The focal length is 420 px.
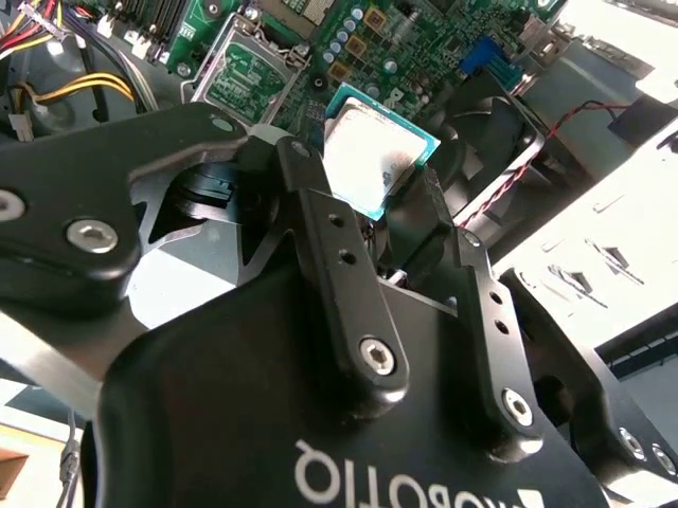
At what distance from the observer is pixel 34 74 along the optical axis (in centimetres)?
27.8

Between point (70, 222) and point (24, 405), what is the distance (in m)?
1.149

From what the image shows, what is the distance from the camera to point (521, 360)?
0.291 feet

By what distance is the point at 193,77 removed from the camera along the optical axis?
27.1cm

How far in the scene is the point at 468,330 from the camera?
0.306 ft

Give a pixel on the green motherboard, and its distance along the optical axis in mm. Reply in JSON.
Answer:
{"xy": [424, 42], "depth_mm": 253}

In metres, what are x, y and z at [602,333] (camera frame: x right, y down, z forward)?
(0.284, 0.087, 0.445)

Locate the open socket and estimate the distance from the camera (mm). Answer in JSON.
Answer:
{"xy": [249, 77], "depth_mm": 270}

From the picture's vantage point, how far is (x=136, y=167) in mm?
82

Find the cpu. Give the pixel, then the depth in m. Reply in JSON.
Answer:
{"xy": [371, 149], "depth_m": 0.143}

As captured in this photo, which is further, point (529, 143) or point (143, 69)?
point (143, 69)

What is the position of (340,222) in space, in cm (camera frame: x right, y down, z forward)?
(0.1, -0.7, 9.5)

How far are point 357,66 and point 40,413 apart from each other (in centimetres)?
108.2

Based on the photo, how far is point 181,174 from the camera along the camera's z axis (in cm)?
10.5

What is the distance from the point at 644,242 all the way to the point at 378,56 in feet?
0.953

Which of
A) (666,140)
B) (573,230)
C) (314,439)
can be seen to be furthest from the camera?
(573,230)

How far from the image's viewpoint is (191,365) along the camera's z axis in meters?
0.062

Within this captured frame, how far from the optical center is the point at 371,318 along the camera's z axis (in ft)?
0.248

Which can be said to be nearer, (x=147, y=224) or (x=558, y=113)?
(x=147, y=224)

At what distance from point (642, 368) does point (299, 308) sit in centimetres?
161.5
